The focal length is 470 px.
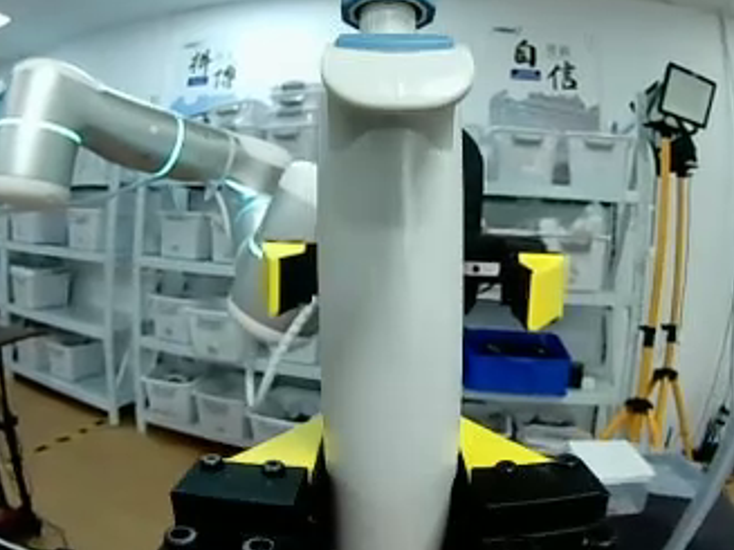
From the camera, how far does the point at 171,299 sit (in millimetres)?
2200

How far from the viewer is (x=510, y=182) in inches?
71.31

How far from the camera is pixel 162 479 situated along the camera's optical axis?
185.9 centimetres

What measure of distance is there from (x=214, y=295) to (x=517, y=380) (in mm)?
1708

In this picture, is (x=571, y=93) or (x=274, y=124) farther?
(x=571, y=93)

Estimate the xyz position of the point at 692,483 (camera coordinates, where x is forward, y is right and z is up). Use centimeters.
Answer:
(52.0, 46.6, -31.4)

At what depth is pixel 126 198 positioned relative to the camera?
248.9 centimetres

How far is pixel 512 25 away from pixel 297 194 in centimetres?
238.2

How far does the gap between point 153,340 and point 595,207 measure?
2125 millimetres

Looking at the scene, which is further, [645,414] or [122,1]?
[122,1]

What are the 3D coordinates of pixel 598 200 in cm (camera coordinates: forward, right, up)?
(172.1, 92.3, 29.0)

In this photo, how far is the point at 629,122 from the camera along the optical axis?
213.3 centimetres

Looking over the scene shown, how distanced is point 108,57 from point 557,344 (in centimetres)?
351.5

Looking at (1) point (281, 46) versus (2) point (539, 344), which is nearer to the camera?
(2) point (539, 344)

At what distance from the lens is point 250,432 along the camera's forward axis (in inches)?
81.84

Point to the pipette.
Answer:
[396,376]

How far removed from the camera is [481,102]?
232.0cm

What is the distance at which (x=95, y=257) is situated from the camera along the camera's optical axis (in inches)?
89.18
